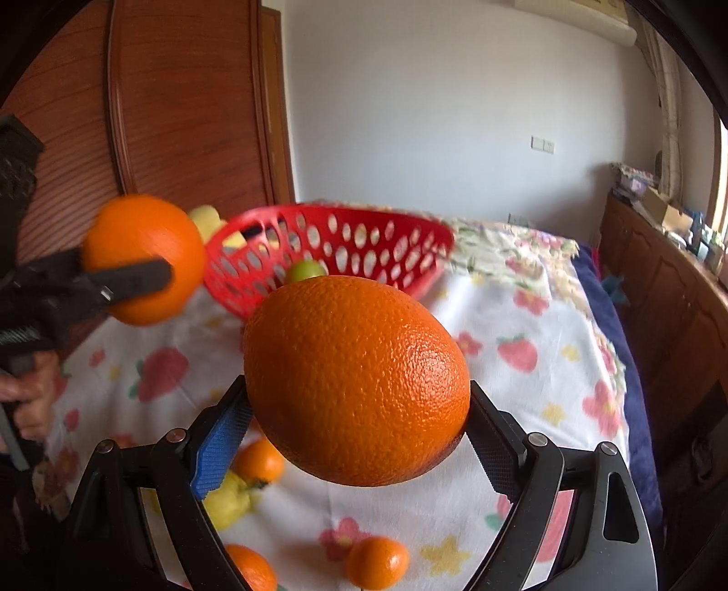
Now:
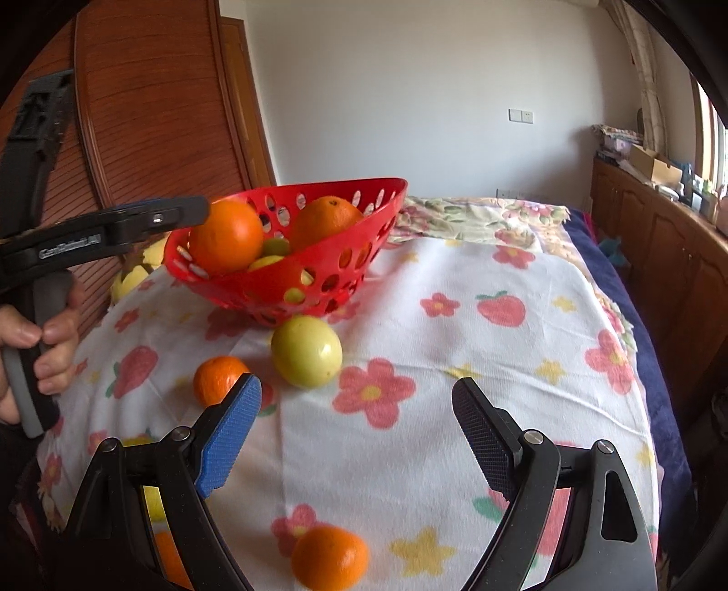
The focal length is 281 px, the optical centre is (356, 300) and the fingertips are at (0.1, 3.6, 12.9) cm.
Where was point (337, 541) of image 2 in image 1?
[388, 548]
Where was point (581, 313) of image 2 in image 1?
[583, 363]
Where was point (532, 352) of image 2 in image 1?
[540, 396]
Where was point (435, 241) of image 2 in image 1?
[462, 279]
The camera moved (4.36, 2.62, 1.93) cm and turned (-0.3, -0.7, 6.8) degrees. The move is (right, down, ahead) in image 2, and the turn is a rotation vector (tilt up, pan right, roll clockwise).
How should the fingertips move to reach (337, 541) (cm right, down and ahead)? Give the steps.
In image 1: (388, 548)
Lens distortion: too large to triangulate
Depth by eye ≈ 9.0 cm
Right of the camera ≈ -0.9 cm
Down from the camera ≈ 10.7 cm
Offset = (right, down, depth) − fingertips = (-0.9, 10.7, 9.0) − (0.1, 3.6, 12.9) = (-1.0, 7.1, -3.9) cm
Between the fingers? no
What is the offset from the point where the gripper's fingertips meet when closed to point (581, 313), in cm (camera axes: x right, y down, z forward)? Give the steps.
In image 1: (583, 363)
Lens distortion: too large to triangulate
Depth by eye ≈ 20.6 cm
Right of the camera ≈ 21.7 cm
Down from the camera ≈ 1.2 cm
Offset = (right, down, depth) − fingertips = (21.7, 1.2, 20.6) − (0.1, 3.6, 12.9) = (21.6, -2.4, 7.7) cm
Between the fingers? no
